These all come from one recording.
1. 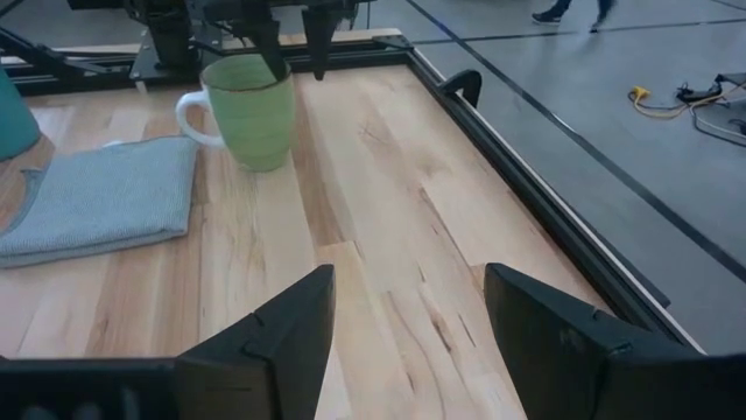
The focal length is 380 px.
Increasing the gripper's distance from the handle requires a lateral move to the right.
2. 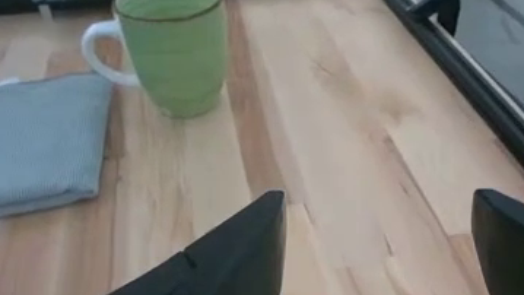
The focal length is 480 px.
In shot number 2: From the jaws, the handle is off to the left as seen in the photo.
